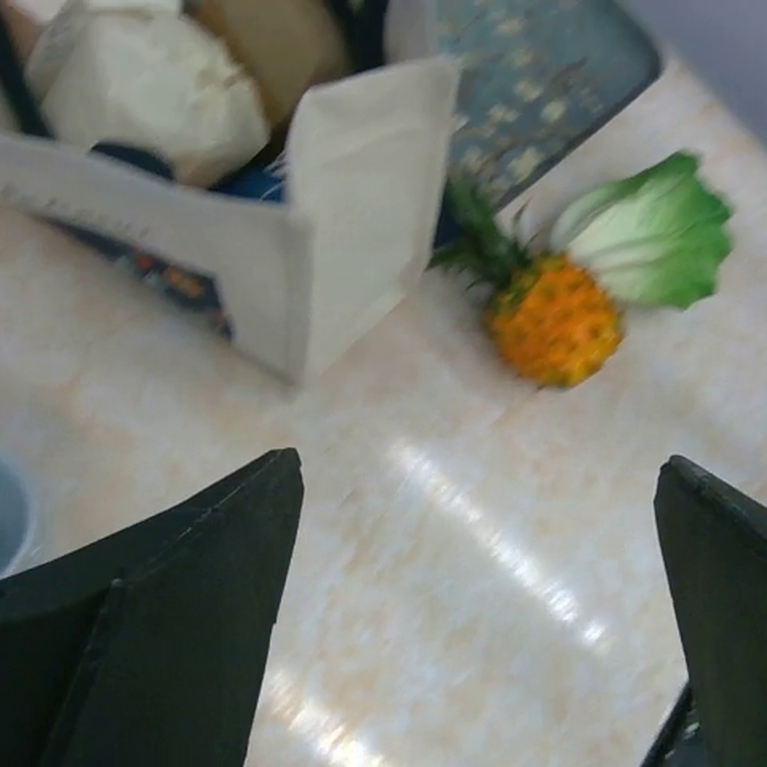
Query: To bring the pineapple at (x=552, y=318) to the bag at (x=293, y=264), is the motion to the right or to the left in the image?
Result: left
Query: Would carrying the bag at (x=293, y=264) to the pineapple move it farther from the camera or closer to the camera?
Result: farther
